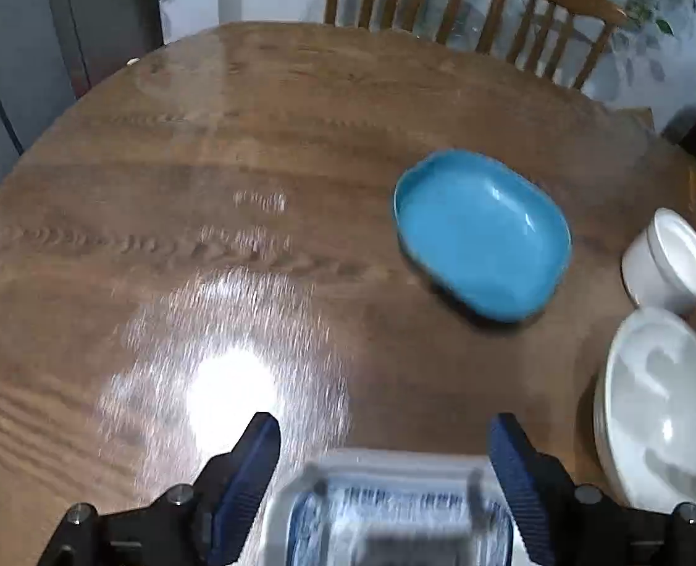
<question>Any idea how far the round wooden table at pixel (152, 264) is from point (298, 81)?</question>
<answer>around 247 mm</answer>
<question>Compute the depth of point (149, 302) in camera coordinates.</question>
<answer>around 220 mm</answer>
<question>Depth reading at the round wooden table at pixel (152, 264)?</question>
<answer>around 234 mm</answer>
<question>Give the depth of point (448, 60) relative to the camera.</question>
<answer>around 428 mm</answer>
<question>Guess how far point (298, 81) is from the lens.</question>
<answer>around 360 mm</answer>
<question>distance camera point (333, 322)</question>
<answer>around 225 mm</answer>
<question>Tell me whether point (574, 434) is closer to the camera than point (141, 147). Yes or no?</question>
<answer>yes</answer>
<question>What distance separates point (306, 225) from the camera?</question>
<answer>around 260 mm</answer>
